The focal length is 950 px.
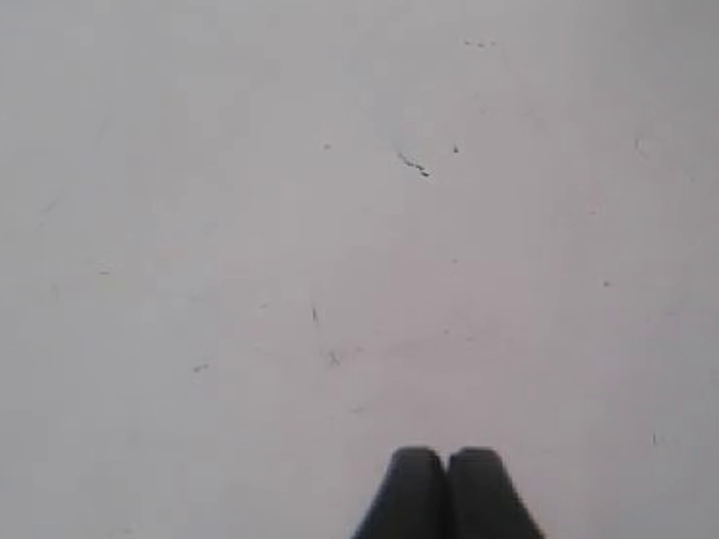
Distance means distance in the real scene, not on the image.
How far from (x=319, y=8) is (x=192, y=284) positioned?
0.468 ft

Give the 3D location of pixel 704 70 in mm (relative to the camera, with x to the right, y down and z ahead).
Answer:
(128, -74, 346)

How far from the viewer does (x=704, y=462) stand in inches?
9.43

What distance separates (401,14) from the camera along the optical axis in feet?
1.203

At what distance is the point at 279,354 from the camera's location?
0.859 ft

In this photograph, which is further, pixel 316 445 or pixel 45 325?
pixel 45 325

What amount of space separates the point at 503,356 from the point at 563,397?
0.066 ft

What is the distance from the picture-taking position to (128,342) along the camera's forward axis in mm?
265

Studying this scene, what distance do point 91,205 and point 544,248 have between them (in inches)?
5.47

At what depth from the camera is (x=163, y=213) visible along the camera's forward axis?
29.7 cm

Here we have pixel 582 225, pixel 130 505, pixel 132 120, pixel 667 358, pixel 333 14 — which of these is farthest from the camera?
pixel 333 14

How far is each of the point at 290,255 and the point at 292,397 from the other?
50 millimetres

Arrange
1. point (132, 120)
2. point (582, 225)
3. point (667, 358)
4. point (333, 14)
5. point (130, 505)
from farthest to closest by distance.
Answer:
1. point (333, 14)
2. point (132, 120)
3. point (582, 225)
4. point (667, 358)
5. point (130, 505)

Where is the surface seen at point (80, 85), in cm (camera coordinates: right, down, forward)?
(-9.5, -6.3, 33.7)

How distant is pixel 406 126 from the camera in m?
0.325

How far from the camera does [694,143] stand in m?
0.320

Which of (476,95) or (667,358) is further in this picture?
(476,95)

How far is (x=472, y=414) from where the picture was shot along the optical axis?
249mm

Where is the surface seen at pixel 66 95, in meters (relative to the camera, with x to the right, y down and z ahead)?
(-0.099, -0.059, 0.333)

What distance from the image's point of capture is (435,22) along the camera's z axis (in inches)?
14.33

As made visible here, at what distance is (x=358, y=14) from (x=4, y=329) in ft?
0.585

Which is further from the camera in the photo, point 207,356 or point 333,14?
point 333,14

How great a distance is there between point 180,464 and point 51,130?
136 millimetres
